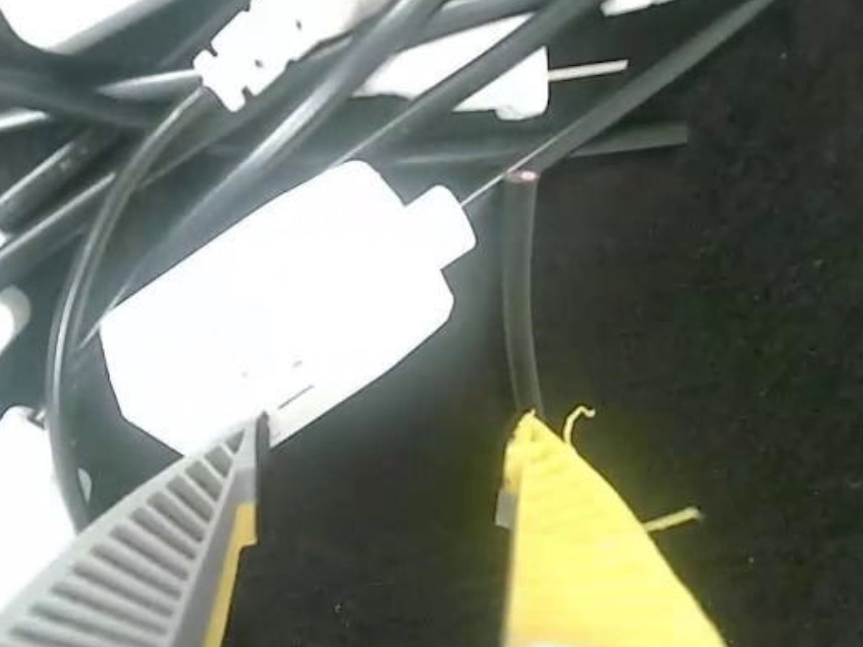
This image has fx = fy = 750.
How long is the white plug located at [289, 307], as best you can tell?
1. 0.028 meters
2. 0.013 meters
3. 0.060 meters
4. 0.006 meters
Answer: 3
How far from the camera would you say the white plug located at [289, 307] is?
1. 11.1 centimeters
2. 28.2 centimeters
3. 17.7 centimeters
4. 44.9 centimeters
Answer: 1
